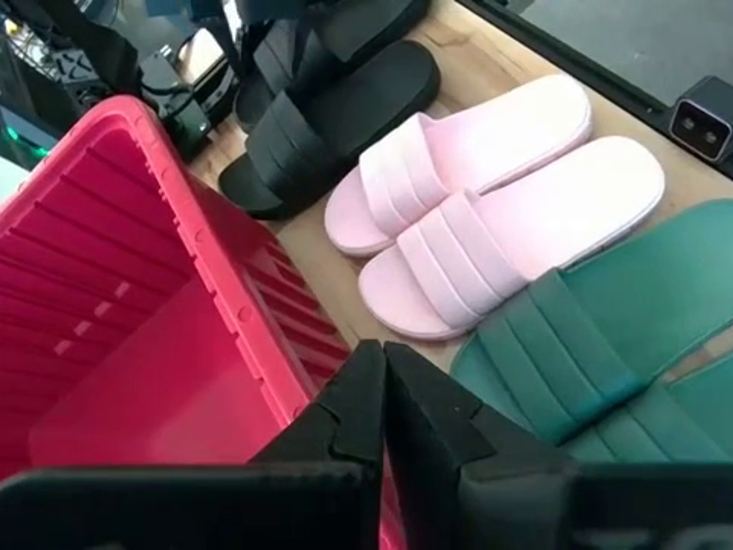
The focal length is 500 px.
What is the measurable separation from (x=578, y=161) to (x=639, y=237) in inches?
3.07

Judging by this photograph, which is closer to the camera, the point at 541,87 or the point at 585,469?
the point at 585,469

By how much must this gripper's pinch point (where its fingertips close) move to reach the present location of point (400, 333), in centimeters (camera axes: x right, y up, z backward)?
(2.4, -3.1, -32.3)

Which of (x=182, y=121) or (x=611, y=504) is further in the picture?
(x=182, y=121)

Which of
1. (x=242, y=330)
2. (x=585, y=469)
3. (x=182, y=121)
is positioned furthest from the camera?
(x=182, y=121)

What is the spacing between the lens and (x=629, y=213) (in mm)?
366

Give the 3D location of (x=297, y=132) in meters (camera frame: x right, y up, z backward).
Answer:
(-0.068, 0.140, -0.483)

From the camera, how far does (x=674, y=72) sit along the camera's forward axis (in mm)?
1265

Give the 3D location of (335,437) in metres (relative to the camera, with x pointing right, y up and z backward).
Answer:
(-0.004, -0.021, -0.063)

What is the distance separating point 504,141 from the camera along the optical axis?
1.409 ft

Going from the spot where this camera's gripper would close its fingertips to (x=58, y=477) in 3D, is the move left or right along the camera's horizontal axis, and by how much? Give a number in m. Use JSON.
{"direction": "left", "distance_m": 0.026}

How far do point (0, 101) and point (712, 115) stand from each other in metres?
1.85

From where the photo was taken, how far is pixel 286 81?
1.764 ft

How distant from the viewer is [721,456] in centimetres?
28.6

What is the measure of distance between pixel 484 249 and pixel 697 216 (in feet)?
0.48

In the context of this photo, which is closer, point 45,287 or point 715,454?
point 715,454

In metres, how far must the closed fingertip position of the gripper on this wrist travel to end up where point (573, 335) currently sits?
0.26

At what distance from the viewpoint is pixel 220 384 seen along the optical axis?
494 millimetres

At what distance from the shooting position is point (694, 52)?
1.26 meters

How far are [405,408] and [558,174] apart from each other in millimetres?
368

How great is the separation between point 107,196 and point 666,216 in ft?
1.49

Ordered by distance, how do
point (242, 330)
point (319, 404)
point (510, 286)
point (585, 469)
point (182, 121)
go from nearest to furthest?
point (585, 469) → point (319, 404) → point (242, 330) → point (510, 286) → point (182, 121)

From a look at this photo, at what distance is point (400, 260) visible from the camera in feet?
1.41

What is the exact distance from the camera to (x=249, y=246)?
0.38m

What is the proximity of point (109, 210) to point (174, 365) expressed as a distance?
18.3 cm

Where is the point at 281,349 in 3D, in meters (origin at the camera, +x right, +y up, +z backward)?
(-0.043, -0.037, -0.246)

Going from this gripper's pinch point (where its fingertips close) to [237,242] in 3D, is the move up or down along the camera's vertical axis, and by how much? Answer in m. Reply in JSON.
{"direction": "up", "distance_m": 0.044}
